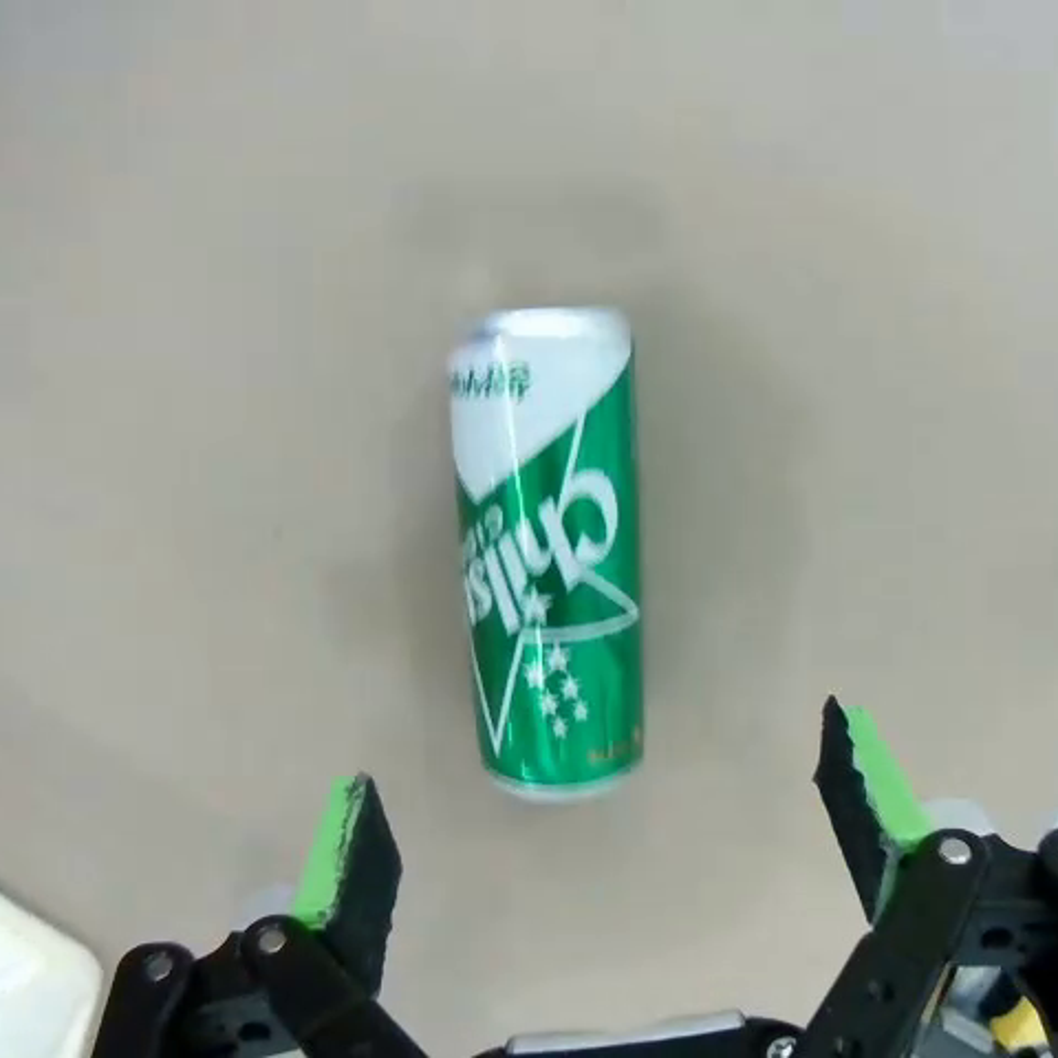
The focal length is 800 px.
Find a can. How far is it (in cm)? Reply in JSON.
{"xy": [543, 375], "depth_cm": 19.3}
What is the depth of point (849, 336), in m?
0.244
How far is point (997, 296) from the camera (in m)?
0.243
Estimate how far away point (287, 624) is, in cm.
25.5
